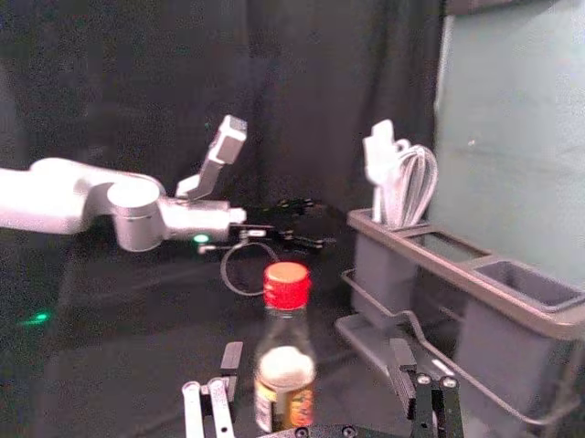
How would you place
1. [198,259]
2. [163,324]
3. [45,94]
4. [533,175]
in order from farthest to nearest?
[533,175] → [45,94] → [198,259] → [163,324]

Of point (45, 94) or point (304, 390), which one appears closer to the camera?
point (304, 390)

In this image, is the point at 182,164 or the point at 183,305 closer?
the point at 183,305

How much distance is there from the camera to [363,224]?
38.4 centimetres

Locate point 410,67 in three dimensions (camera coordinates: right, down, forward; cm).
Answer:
(30.1, -38.8, 90.5)

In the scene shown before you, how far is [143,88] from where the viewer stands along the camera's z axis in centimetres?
74.8

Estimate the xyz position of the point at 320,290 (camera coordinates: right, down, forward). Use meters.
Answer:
(0.044, 0.108, 0.549)

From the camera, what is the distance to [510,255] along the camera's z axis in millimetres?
820

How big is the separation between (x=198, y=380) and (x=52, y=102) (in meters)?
0.640

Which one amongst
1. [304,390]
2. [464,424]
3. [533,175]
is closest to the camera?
[304,390]

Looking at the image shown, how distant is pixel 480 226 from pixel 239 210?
0.661 meters

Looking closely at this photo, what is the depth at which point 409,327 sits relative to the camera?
0.452 meters

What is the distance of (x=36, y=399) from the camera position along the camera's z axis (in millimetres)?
347

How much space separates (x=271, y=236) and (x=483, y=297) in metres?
0.286

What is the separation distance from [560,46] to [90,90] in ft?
3.018

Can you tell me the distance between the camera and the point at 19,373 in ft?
2.662

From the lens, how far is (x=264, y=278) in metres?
0.576

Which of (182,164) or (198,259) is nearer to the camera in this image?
(198,259)

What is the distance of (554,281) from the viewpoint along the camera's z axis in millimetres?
264

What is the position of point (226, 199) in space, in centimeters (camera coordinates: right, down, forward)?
(-16.2, -5.1, 89.1)

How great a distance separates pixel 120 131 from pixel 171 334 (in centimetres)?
50.9

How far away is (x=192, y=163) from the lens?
2.752 ft

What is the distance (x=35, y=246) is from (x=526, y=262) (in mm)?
1063
